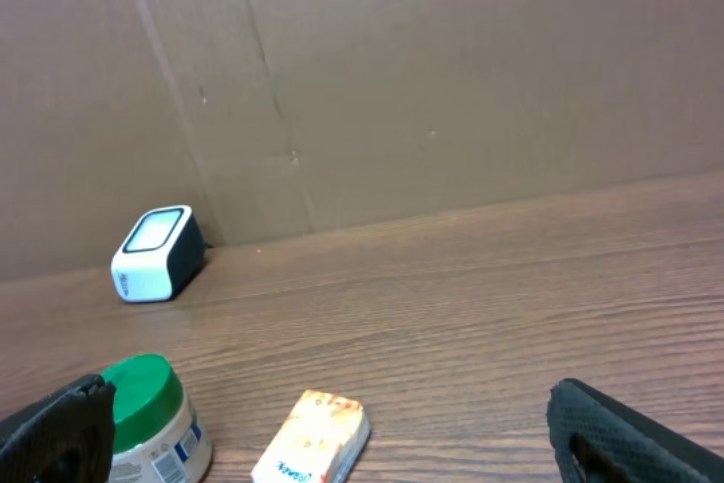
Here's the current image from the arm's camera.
Operator: Sideways, where's the jar at pixel 162,447 compared to the fingertips? (in inches) Use signs: + is right.
Robot: -4.5
Operator: the depth at the jar at pixel 162,447? (in inches)
Robot: 10.8
Operator: In its own camera frame, must the tool tip rise or drop to point straight at the jar at pixel 162,447?
Robot: down
